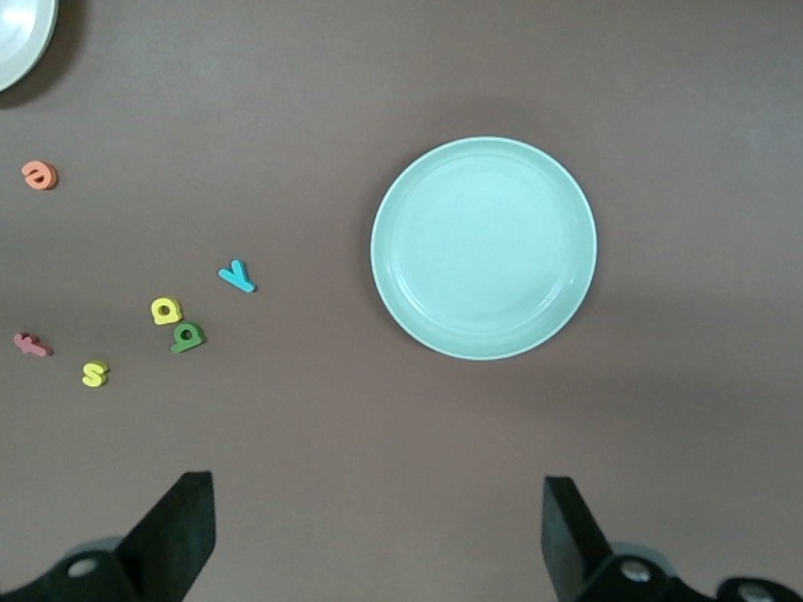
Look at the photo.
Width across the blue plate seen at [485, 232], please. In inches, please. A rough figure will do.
8
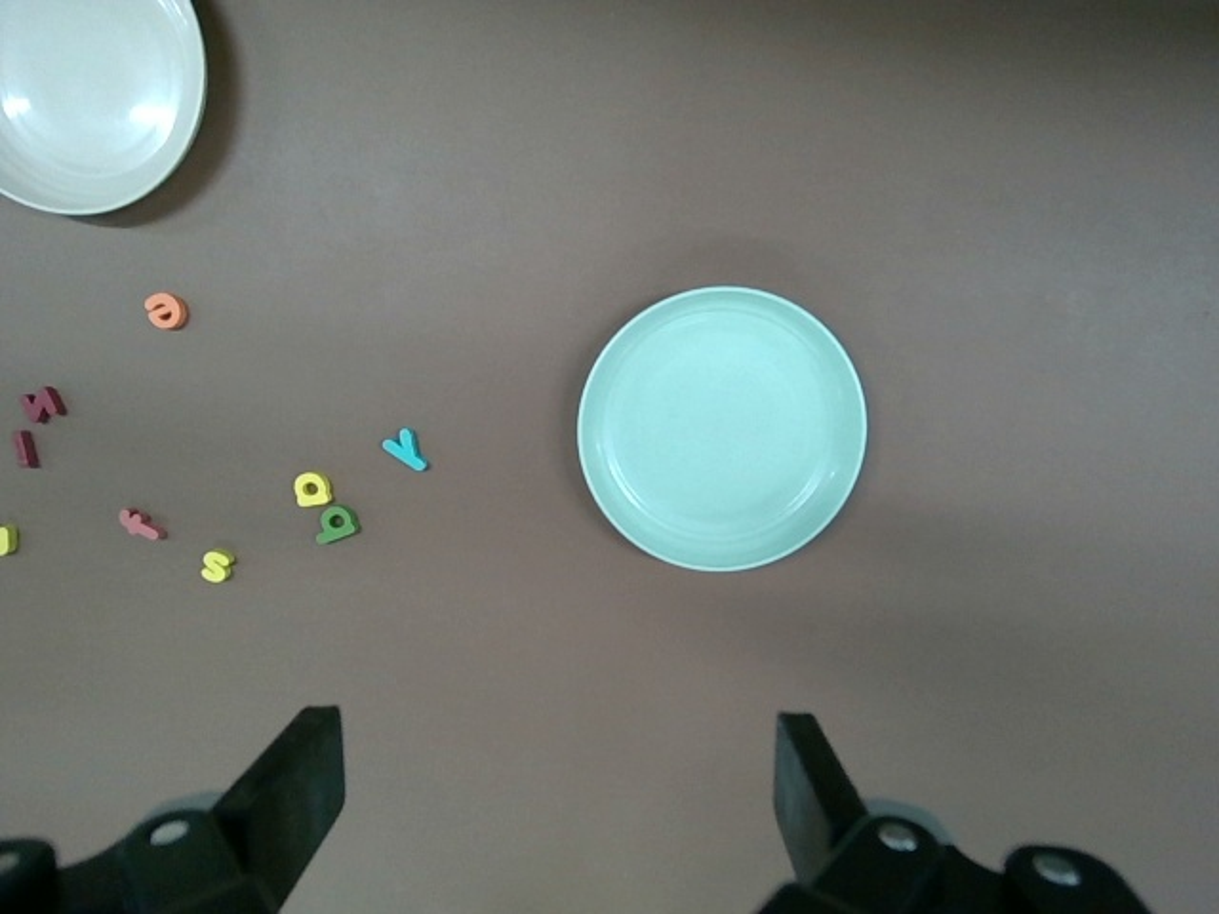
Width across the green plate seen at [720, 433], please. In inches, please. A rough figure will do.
8
